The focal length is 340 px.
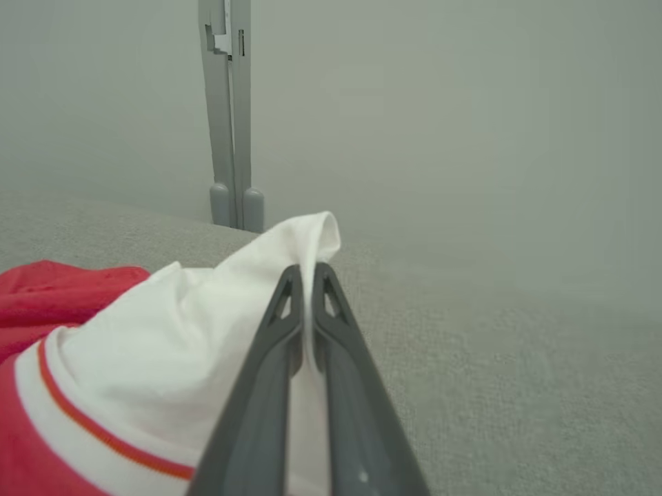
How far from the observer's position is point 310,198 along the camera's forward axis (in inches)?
24.79

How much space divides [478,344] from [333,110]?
15.93 inches

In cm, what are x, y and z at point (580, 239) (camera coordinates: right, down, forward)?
(42.5, -1.5, 62.1)

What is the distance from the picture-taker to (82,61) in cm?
51.7

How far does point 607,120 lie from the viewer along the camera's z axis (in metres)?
0.502

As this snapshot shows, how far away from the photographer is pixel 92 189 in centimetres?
66.9

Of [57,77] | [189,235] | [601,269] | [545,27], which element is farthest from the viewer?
[601,269]

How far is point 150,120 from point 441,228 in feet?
1.820

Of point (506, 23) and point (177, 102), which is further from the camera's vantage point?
point (177, 102)

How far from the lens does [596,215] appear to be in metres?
0.592

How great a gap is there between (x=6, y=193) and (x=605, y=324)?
0.599m

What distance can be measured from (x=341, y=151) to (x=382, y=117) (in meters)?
0.082

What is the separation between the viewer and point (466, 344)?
260 millimetres

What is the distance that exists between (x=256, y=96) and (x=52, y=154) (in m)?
0.463

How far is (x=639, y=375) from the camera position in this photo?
0.267m

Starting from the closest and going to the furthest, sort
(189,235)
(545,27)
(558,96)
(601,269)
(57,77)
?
(189,235)
(545,27)
(558,96)
(57,77)
(601,269)

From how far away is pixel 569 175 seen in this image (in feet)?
1.821

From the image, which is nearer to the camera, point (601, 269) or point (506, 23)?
point (506, 23)

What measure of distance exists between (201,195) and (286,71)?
29.1 cm

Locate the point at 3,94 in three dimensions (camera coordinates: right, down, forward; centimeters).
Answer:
(-61.7, -29.1, 56.0)

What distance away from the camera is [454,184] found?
58.3cm

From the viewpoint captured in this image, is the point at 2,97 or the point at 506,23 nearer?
the point at 506,23

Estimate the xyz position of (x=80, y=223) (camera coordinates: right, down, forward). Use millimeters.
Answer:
(-240, -24, 302)
